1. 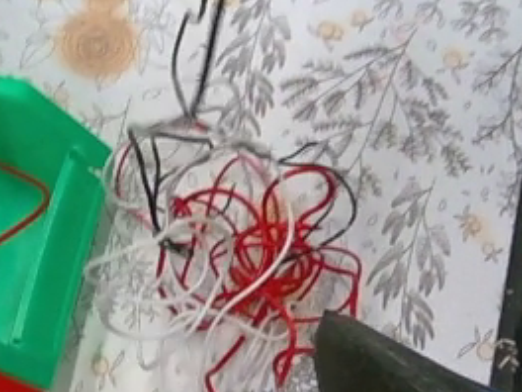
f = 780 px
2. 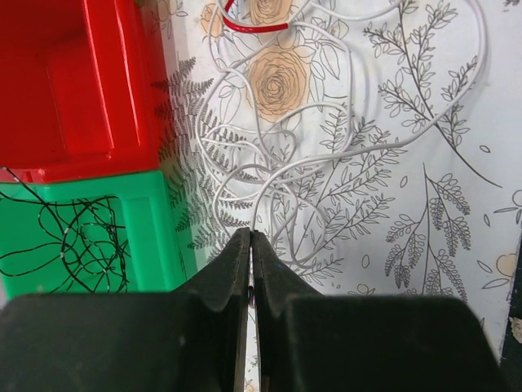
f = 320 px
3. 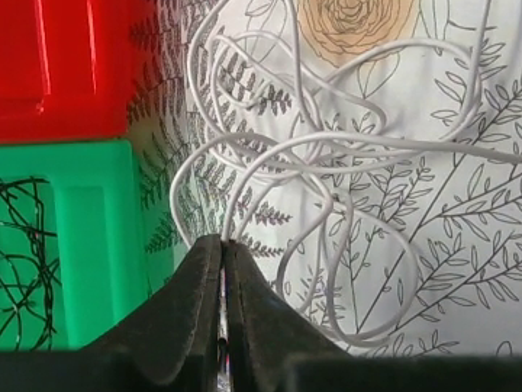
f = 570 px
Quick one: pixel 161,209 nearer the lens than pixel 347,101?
No
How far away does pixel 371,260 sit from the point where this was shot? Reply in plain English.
The distance from the camera to pixel 371,260 is 17.6 centimetres.
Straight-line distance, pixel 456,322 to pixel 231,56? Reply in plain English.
Pixel 456,322 and pixel 231,56 sit about 11.1 centimetres from each other.
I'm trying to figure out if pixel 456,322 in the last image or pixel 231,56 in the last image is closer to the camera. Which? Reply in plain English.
Weighing pixel 456,322 in the last image against pixel 231,56 in the last image for camera distance, the nearer is pixel 456,322 in the last image.
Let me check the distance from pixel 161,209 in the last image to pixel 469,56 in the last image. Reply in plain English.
Between pixel 161,209 in the last image and pixel 469,56 in the last image, the distance is 13.6 centimetres.
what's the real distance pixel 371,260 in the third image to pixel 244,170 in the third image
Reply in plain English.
distance from pixel 371,260 in the third image to pixel 244,170 in the third image is roughly 5.4 centimetres
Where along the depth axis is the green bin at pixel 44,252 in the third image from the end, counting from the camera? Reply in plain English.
The distance between the lens and the green bin at pixel 44,252 in the third image from the end is 33.3 centimetres.
